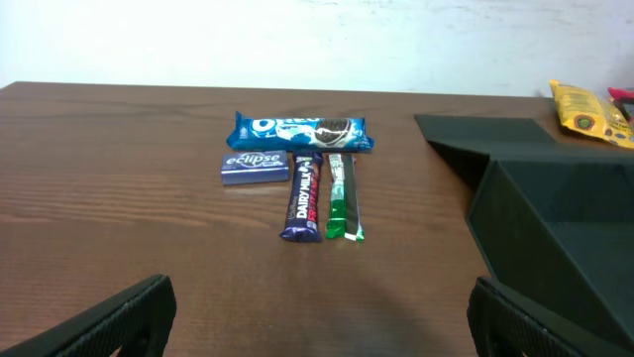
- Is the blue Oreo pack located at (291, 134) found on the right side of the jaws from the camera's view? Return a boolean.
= false
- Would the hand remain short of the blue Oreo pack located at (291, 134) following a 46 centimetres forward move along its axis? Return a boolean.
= false
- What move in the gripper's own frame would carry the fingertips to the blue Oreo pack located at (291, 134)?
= left by 3.6 centimetres, down by 5.7 centimetres, forward by 32.3 centimetres
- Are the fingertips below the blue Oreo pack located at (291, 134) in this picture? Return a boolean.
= true
